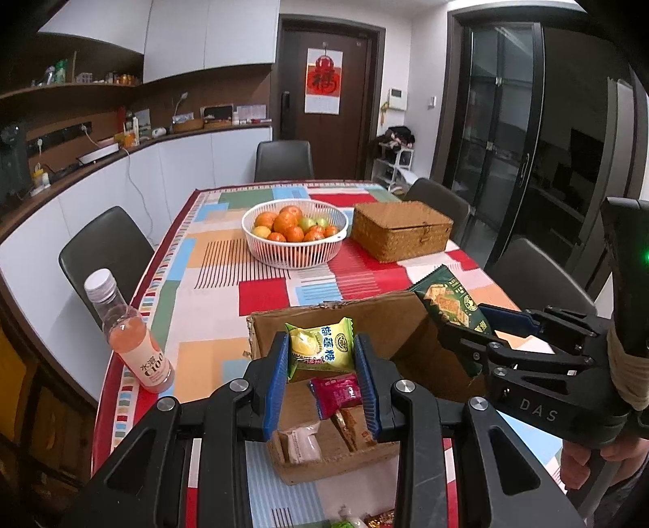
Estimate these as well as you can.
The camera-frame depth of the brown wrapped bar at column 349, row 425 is 258 millimetres.
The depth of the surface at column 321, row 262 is 555 millimetres.
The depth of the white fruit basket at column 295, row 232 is 523 millimetres.
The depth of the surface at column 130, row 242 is 670 millimetres.
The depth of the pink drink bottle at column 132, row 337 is 229 millimetres.
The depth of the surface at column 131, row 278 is 643 millimetres.
